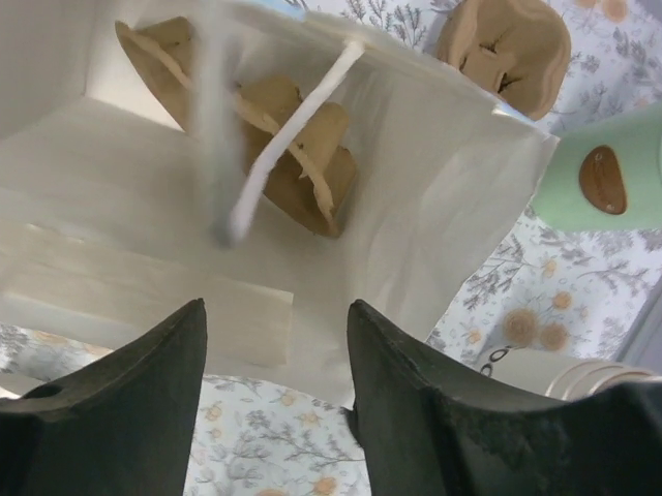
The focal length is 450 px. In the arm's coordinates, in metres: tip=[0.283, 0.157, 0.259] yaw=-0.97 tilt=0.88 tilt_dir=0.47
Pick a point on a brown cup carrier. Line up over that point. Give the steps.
Brown cup carrier: pixel (504, 38)
Spot straight below the gripper: (259, 293)
Gap right in the image ≈ 0.239 m
Gap up in the image ≈ 0.207 m
Image right, in the arm's axes = (cos(yaw), sin(yaw)) = (cos(-0.97), sin(-0.97)) = (0.565, -0.825)
Image up, in the arm's axes = (-sin(yaw), cos(yaw)) = (0.825, 0.565)
Move = gap right × image right + gap up × image up = 0.239 × (0.565, -0.825) + 0.207 × (0.825, 0.565) = (0.306, -0.080) m
Target = tip + move = (0.283, 0.157) + (0.306, -0.080) = (0.589, 0.077) m
Distance to move = √(0.306² + (-0.080)²) = 0.316 m
Already lined up (within 0.02 m)? 0.316 ≥ 0.02, so no
